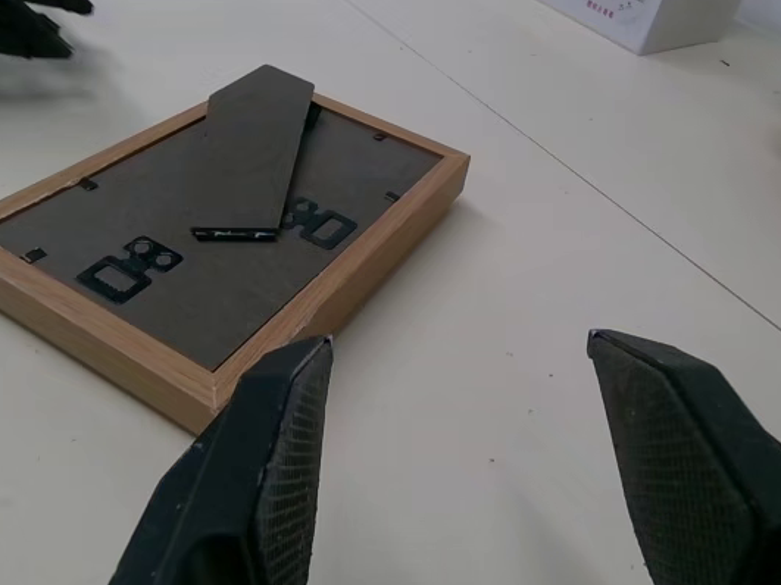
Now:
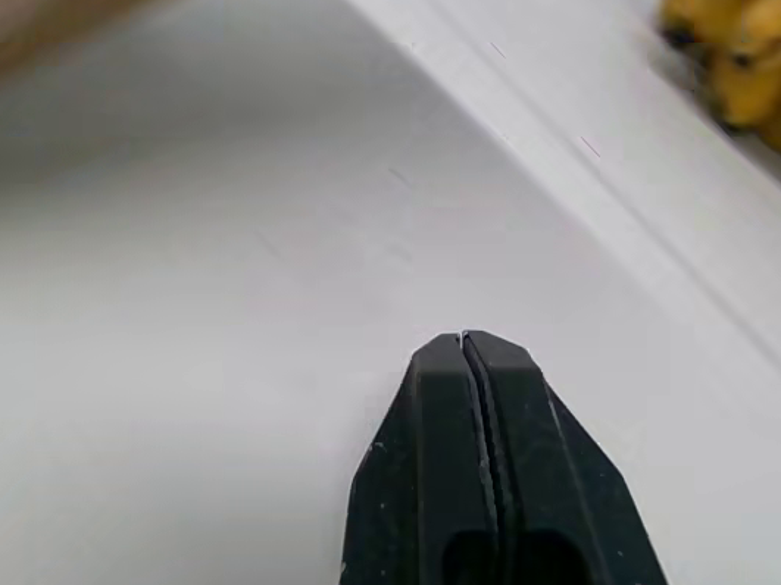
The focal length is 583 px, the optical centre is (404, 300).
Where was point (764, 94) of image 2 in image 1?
out of view
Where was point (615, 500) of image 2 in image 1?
on the gripper
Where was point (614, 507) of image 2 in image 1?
on the gripper
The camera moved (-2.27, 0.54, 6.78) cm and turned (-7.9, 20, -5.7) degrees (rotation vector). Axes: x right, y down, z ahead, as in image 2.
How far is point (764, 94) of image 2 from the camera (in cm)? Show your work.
Same point in image 1: out of view, so can't triangulate
Estimated depth ≈ 28.2 cm
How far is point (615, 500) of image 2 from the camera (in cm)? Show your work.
Same point in image 1: it moves with the camera, so can't triangulate
Estimated depth ≈ 6.2 cm
